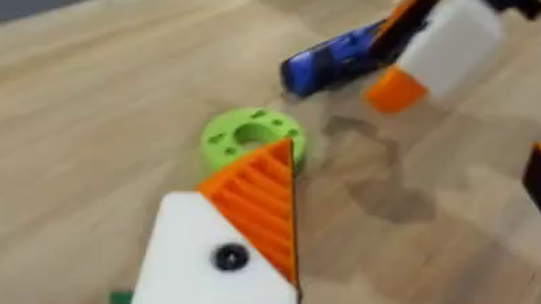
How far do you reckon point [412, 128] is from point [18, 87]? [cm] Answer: approximately 38.4 cm
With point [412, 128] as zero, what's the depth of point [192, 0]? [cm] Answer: approximately 18.9 cm
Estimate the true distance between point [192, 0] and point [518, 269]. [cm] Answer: approximately 51.3 cm
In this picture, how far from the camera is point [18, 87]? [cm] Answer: approximately 49.0 cm
